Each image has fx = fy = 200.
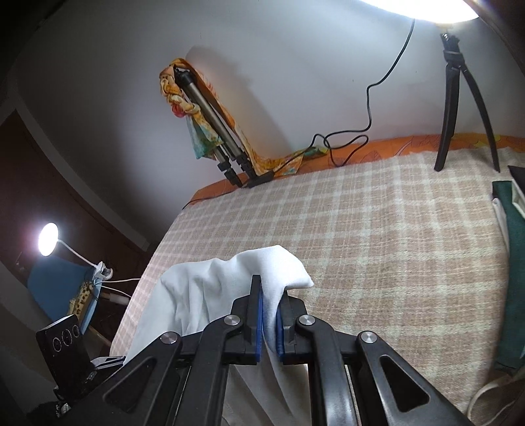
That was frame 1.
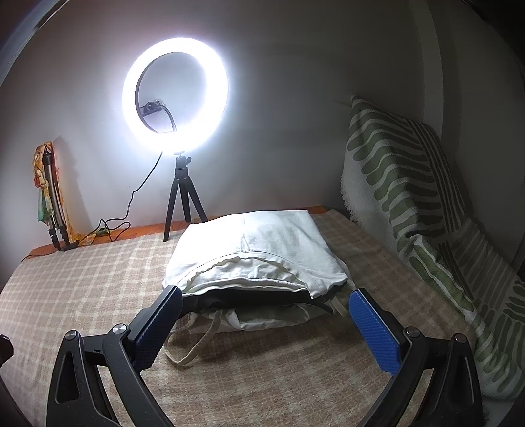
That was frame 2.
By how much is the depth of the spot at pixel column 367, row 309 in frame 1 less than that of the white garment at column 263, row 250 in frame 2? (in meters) 0.122 m.
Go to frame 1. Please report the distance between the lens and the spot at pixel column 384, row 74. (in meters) 0.236 m.
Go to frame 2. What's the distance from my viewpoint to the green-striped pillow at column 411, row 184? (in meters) 0.475 m.
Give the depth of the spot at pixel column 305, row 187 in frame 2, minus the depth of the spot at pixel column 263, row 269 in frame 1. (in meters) 0.575 m.
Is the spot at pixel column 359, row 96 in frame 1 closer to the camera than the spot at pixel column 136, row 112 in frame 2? Yes.
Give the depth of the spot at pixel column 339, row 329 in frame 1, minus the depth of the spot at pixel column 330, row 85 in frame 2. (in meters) -0.372 m.
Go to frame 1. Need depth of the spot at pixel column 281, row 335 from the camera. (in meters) 0.074 m.
